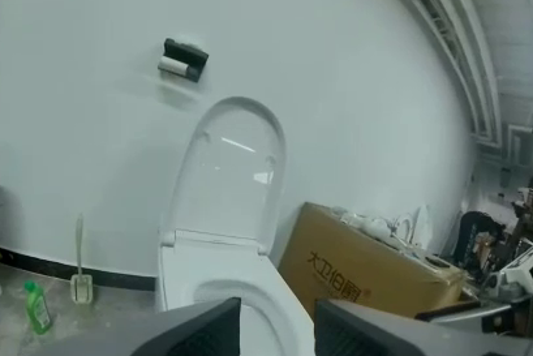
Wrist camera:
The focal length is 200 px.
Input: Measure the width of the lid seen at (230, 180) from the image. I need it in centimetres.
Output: I'd put it at 35.7 centimetres.
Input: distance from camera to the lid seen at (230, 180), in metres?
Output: Around 0.660 metres.
